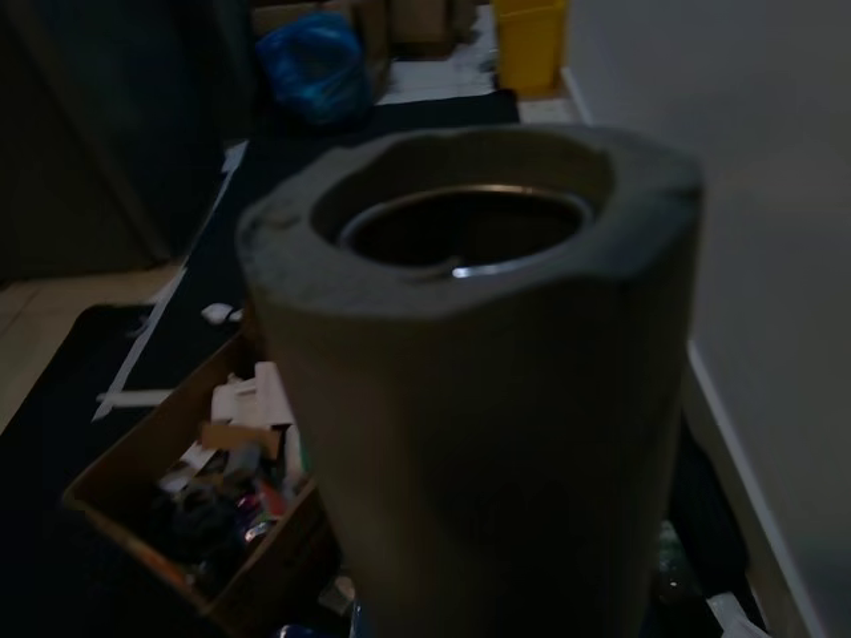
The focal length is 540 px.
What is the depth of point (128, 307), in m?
1.201
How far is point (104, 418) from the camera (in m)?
0.994
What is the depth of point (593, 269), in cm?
6.2
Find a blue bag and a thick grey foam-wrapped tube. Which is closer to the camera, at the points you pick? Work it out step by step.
Blue bag: pixel (335, 83), depth: about 158.8 cm
Thick grey foam-wrapped tube: pixel (486, 415), depth: about 6.6 cm
Compare the depths: 6.6 < 158.8
Closer to the camera: thick grey foam-wrapped tube
